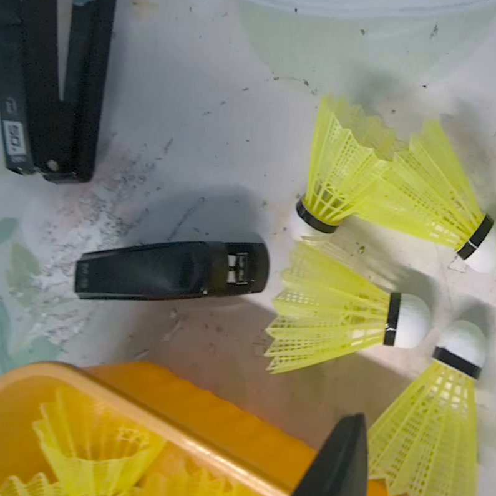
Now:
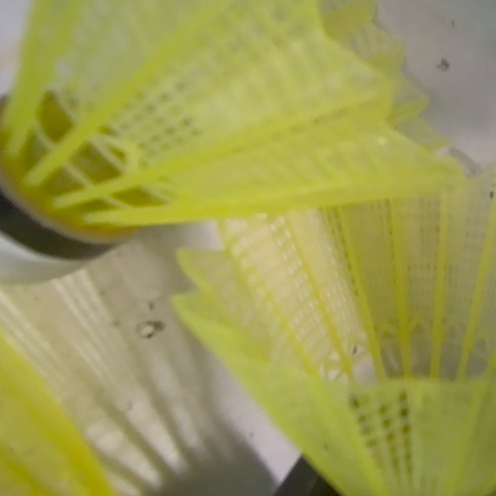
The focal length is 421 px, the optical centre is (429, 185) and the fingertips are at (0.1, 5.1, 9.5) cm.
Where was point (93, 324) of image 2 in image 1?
[346, 258]
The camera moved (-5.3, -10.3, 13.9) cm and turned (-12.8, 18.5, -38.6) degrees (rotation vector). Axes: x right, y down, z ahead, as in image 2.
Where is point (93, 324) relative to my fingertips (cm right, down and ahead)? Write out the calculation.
In image 1: (346, 258)
Lens distortion: small
With the camera's turn undone = (346, 258) rotated by (12.8, -18.5, 38.6) degrees = (199, 47)
Disparity in y = 47 - 324 = -277 px
Pixels from centre = 47 - 185 = -138 px
Depth = (focal length · move down - pixels from centre · move ahead) / disparity = (421 · (-10.3) - (-138) · 13.9) / (-277) = (-4336.3 - (-1918.2)) / (-277) = -2418.1 / (-277) = 8.7 cm
Right of the camera ≈ -7.0 cm
Down from the camera ≈ 2.7 cm
Offset = (right, down, depth) - fingertips = (-7.0, 2.7, 8.7) - (0.1, 5.1, 9.5) = (-7.1, -2.4, -0.8) cm
Between the fingers? no
